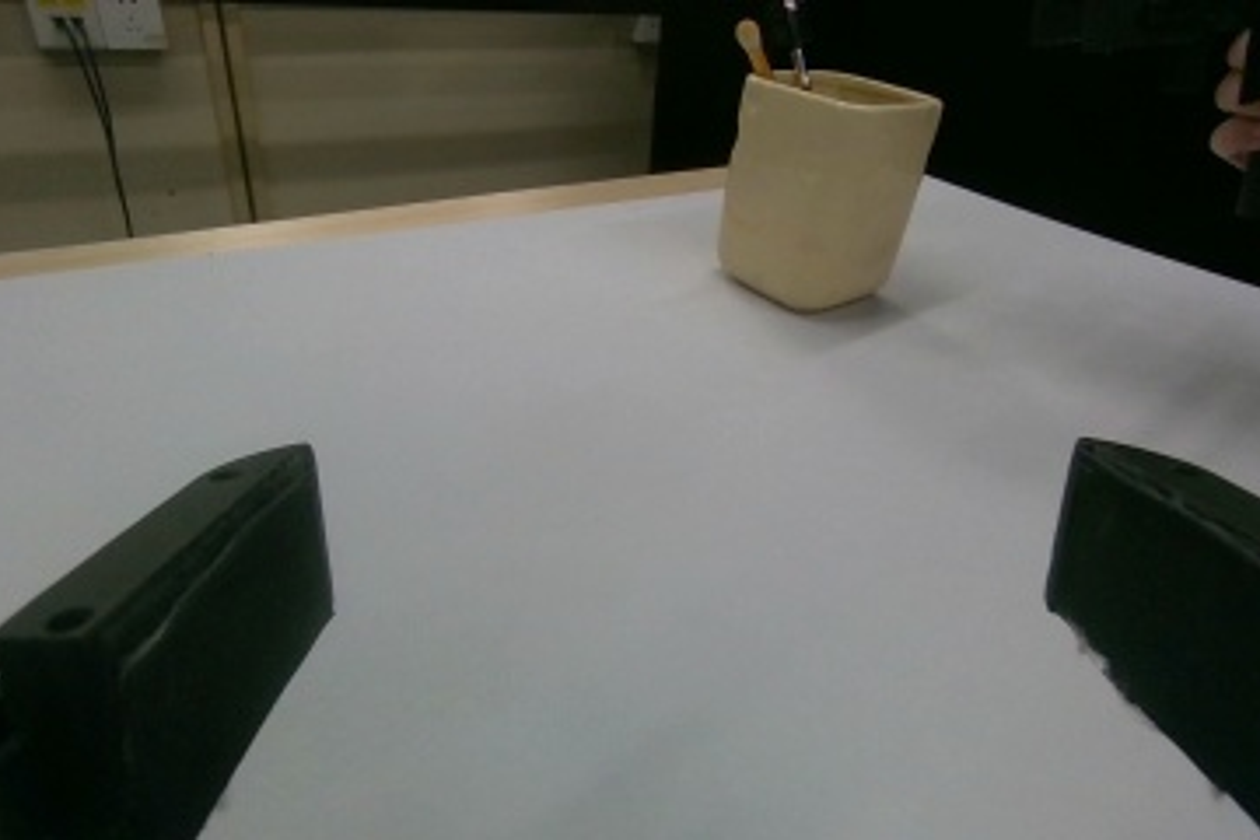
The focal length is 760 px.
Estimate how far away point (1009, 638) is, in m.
0.233
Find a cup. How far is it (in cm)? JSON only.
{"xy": [824, 187], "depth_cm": 37.3}
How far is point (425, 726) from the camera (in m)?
0.189
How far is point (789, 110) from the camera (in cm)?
37.0
